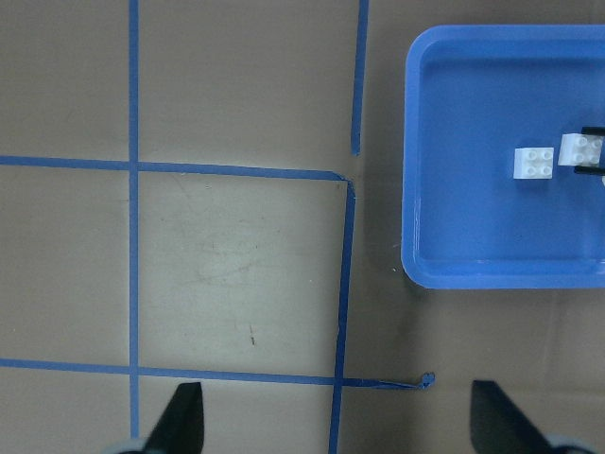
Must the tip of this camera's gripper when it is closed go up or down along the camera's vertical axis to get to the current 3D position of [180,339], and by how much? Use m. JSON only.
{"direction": "down", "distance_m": 0.072}

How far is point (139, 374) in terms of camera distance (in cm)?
51.5

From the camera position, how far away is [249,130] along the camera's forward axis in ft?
1.551

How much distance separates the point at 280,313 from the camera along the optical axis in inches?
19.74

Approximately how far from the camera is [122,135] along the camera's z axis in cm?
47.5

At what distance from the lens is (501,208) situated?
1.574 feet

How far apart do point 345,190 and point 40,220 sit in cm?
34.3

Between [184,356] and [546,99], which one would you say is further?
[184,356]

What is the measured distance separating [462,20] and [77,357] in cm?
57.0

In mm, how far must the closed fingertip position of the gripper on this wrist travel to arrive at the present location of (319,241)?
331

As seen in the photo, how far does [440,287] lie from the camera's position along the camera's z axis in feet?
1.515

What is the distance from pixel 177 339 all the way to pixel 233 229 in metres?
0.146

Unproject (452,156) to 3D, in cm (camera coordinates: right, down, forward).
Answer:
(15.7, -7.5, 47.2)

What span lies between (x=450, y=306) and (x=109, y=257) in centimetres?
39.1

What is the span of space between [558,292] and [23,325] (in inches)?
24.28

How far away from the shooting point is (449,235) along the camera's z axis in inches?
19.06

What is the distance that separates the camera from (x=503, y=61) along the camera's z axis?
45.7cm

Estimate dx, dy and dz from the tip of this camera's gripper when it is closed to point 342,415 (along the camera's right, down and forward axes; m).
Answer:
(0.031, 0.166, 0.359)

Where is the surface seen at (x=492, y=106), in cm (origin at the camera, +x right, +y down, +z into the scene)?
(19.8, -12.7, 46.4)

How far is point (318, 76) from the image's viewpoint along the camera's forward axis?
18.23 inches

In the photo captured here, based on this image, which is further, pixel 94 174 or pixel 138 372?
pixel 138 372

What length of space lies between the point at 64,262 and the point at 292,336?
27.3cm

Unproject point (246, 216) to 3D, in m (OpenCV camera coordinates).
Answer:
(-0.067, -0.011, 0.486)

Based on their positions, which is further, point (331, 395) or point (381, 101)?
point (331, 395)

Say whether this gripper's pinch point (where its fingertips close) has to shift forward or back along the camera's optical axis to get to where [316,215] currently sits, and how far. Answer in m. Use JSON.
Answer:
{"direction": "forward", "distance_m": 0.324}
